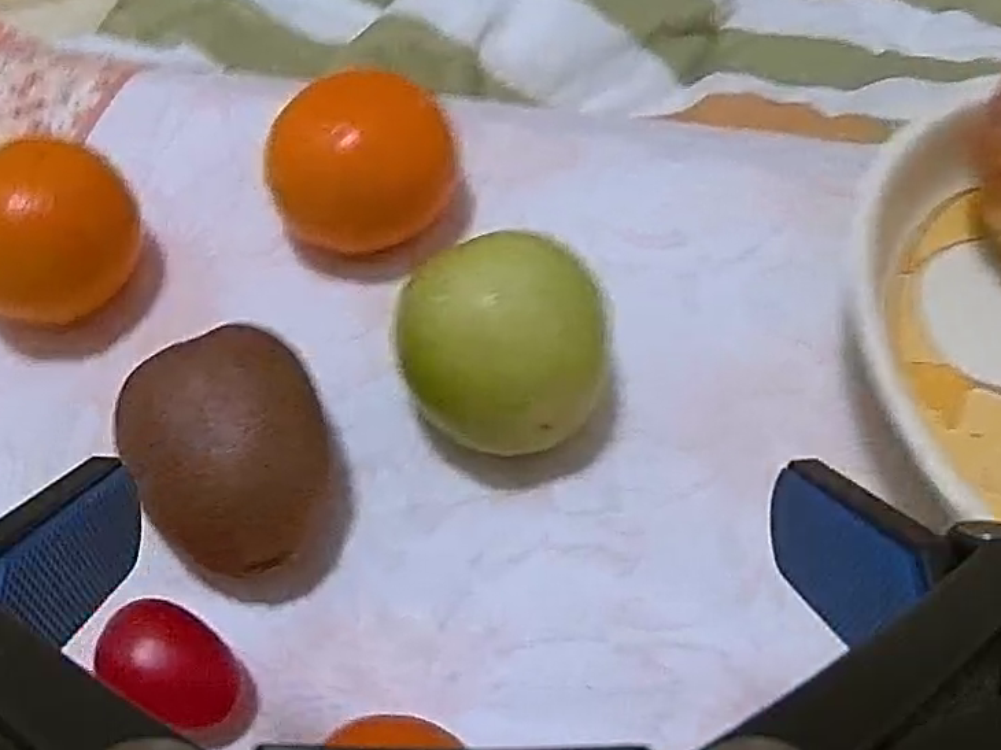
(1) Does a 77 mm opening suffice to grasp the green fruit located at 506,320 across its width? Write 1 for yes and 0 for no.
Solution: 1
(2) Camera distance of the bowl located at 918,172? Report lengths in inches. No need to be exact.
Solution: 11 in, roughly.
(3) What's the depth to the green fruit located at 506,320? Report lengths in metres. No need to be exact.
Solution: That's 0.24 m.
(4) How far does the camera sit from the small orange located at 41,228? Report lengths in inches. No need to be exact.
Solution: Its depth is about 11 in.
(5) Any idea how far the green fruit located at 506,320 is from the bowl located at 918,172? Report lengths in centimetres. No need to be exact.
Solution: They're about 15 cm apart.
